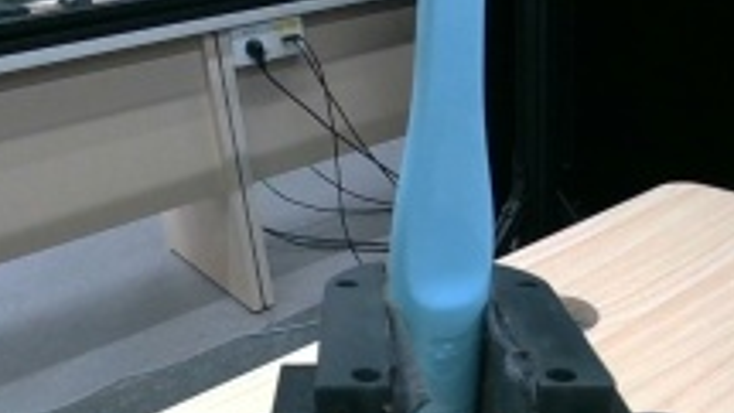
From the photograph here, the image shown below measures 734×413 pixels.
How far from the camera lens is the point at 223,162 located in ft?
5.65

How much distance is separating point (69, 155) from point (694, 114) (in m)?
1.20

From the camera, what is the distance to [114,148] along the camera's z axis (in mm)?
1598

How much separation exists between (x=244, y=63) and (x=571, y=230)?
3.821ft

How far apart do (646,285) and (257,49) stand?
4.139ft

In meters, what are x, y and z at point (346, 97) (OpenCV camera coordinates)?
(-0.049, -0.253, 1.779)

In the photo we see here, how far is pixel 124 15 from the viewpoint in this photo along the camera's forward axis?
101.4cm

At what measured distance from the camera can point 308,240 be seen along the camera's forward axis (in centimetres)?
219.6

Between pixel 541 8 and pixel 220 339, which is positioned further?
pixel 220 339

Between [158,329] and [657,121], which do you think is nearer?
[657,121]

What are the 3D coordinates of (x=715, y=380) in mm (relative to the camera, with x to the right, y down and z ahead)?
(186, 93, 386)

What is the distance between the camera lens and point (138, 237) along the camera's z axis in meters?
2.55

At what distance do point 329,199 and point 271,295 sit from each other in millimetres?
300

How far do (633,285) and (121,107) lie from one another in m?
1.31

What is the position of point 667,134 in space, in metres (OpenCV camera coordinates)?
(0.504, -0.118, 1.254)

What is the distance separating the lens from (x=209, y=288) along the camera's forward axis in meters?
2.15

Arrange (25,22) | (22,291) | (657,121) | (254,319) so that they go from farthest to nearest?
(22,291)
(254,319)
(657,121)
(25,22)

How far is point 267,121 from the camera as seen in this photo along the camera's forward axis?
1712 mm

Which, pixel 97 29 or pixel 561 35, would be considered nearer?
pixel 97 29

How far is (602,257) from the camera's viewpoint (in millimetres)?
530

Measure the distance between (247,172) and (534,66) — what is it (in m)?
0.70

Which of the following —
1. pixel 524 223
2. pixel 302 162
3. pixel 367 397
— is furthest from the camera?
pixel 302 162

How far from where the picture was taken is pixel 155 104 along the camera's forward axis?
1.60 m
